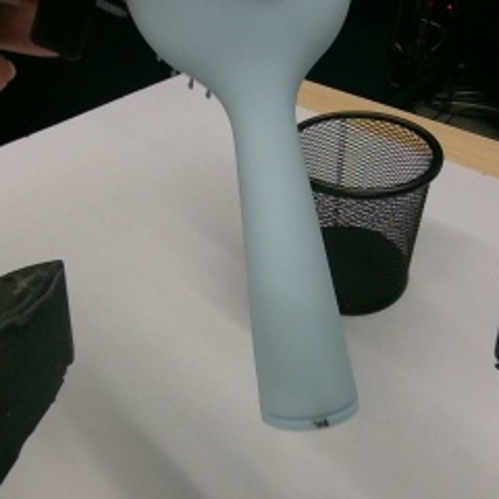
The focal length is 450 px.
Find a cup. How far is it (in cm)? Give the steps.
Position in the image: (373, 156)
Edges: (364, 114), (404, 290)
Apparent span = √((404 − 364)² + (290 − 114)²) = 180 px
Physical span ≈ 11.5 cm
Distance from the camera = focal length × physical span ÷ apparent span = 450 × 11.5 ÷ 180 = 28.8 cm
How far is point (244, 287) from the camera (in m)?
0.315
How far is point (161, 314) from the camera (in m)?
0.302
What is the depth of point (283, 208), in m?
0.128
